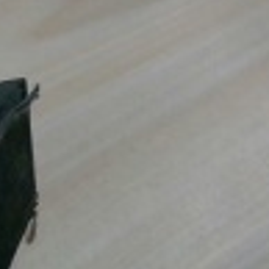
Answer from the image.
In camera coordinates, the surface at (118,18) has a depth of 0.21 m.
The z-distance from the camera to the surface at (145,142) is 0.18 m.
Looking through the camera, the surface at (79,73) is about 0.20 m away.
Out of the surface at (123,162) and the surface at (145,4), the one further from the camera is the surface at (145,4).
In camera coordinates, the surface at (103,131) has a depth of 0.18 m.
